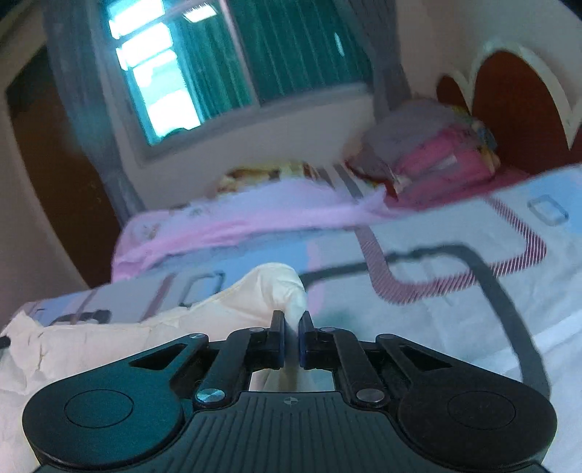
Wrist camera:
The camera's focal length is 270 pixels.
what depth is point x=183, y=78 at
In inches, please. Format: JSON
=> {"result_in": 52.8}
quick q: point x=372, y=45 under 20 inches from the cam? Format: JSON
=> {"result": false}
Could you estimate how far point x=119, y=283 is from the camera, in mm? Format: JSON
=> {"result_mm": 454}
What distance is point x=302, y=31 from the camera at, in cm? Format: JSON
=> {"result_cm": 121.8}
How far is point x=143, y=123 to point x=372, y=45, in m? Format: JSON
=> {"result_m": 1.507}
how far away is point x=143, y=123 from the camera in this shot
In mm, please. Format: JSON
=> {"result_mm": 1452}
